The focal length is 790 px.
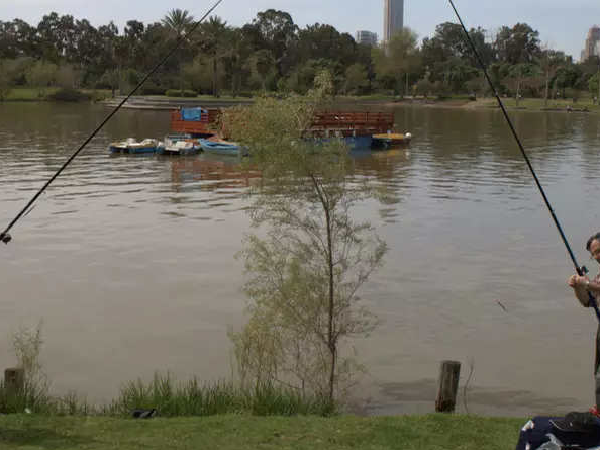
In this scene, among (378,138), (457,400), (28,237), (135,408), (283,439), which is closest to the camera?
(283,439)

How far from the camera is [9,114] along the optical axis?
76.8 metres

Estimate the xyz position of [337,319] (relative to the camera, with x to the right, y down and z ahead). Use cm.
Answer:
(57, 142, 1217)

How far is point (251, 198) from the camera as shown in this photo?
95.5ft

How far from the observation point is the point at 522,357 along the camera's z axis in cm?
1353

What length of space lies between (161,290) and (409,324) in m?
5.34

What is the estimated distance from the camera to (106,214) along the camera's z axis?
2574 centimetres

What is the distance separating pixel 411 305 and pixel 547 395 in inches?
183

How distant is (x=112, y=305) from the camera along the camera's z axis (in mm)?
15686

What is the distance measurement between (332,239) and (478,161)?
33.7m

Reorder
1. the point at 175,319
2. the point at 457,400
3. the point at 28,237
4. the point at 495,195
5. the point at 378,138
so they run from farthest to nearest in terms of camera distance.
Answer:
the point at 378,138
the point at 495,195
the point at 28,237
the point at 175,319
the point at 457,400

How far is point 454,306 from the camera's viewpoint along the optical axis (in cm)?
1628

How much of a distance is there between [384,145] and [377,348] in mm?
39151

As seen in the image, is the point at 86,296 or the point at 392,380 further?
the point at 86,296

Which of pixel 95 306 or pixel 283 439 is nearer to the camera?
pixel 283 439

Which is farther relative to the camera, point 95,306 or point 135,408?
point 95,306

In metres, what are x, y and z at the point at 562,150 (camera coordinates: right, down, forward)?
(16.98, -4.87, 51.53)

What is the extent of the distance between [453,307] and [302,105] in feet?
20.0

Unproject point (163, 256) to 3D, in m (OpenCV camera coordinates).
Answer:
(-3.48, 0.79, 20.06)

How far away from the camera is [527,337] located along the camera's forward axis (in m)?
14.5

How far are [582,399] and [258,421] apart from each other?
599 cm

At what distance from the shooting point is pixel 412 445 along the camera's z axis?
7.25 m

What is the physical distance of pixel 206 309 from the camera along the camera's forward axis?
50.8ft
